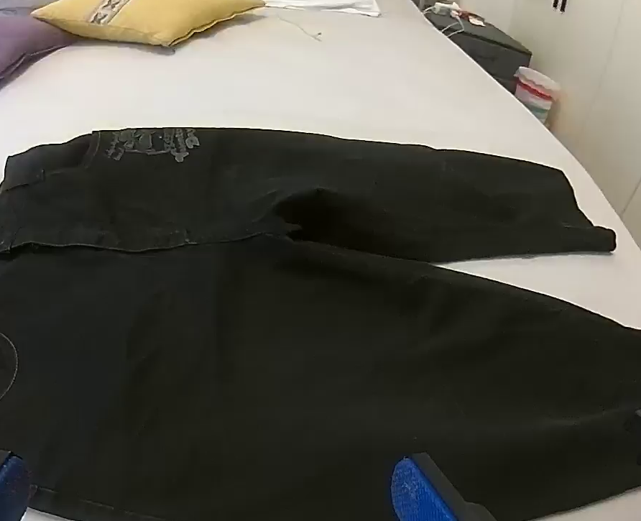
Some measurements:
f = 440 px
At what distance from the camera does pixel [121, 503] appear?
1. 9.7 cm
2. 20.8 cm
3. 4.5 cm
2
Give me the range from the camera to pixel [407, 30].
1. 20.8 cm
2. 123.5 cm
3. 37.7 cm
4. 68.2 cm
2
What depth would a depth sensor at the camera report for pixel [342, 128]?
1. 112.8 cm
2. 62.0 cm
3. 34.1 cm
2
Let me know the depth of pixel [122, 69].
1. 40.9 cm
2. 124.2 cm
3. 216.4 cm
4. 71.3 cm
4
